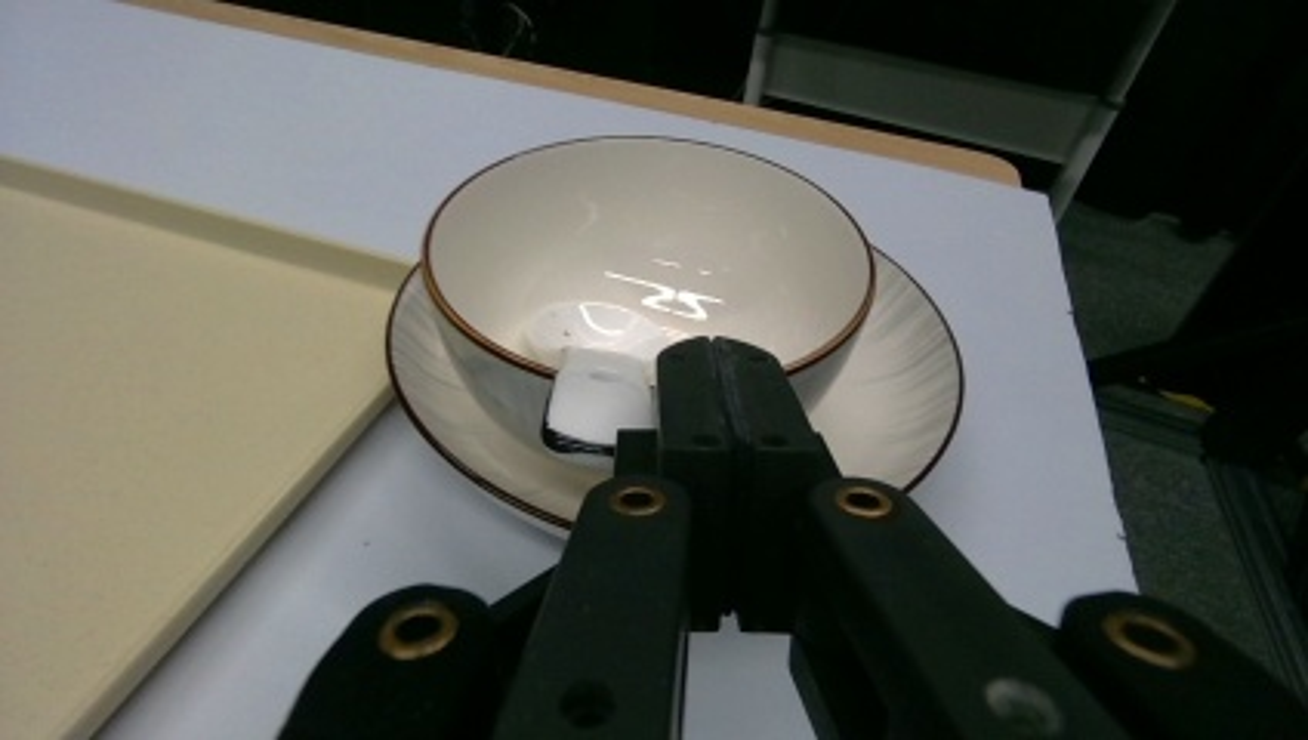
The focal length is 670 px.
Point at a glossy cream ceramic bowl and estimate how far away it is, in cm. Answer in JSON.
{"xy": [664, 238], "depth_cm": 21.8}
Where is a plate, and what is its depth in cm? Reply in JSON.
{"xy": [883, 417], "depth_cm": 21.6}
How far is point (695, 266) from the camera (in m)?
0.218
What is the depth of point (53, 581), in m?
0.166
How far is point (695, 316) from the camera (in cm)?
21.7
